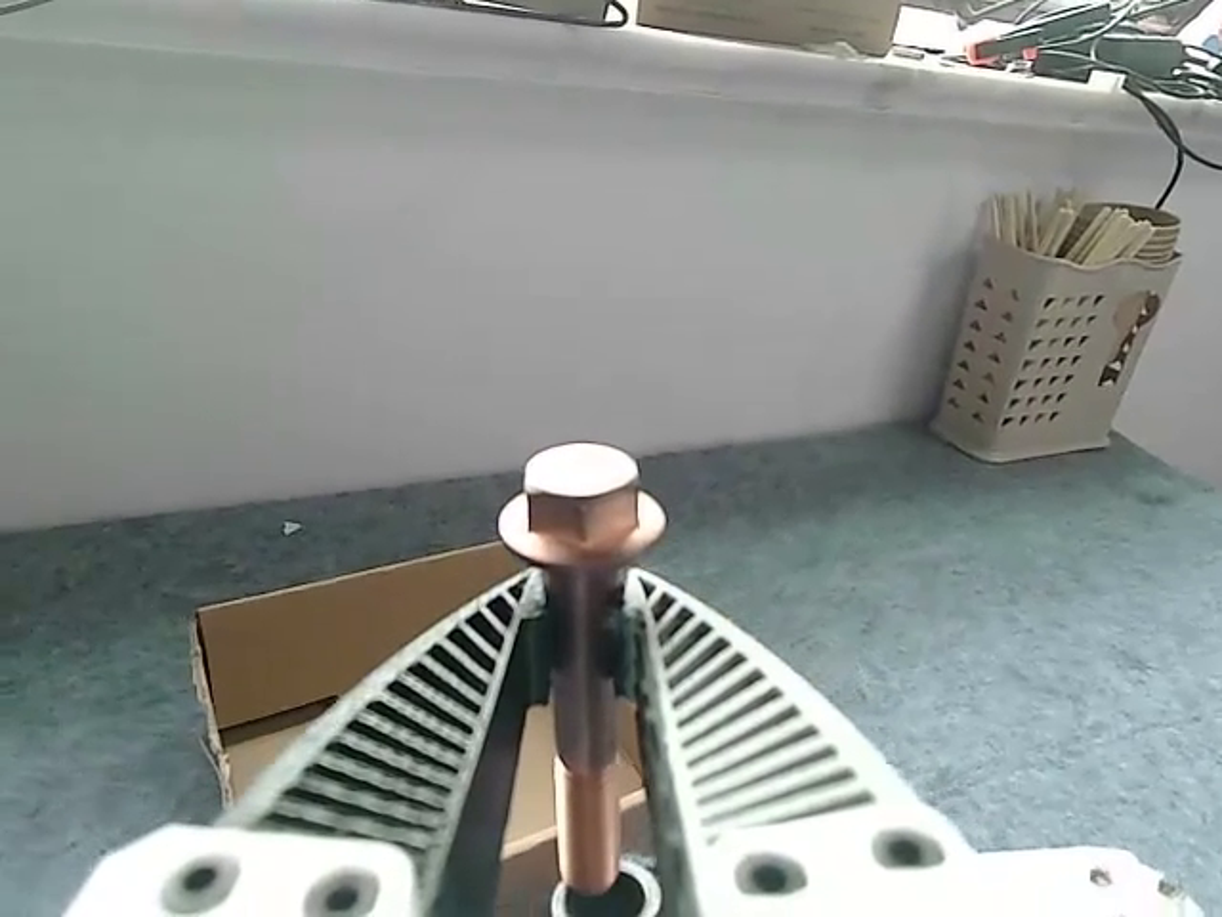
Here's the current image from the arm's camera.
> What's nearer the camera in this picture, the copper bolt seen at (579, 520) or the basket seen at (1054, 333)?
copper bolt
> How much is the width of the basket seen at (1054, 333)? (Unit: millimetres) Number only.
136
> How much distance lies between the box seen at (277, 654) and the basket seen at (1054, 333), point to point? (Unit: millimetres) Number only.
524
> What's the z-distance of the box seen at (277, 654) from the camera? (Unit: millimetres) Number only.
351
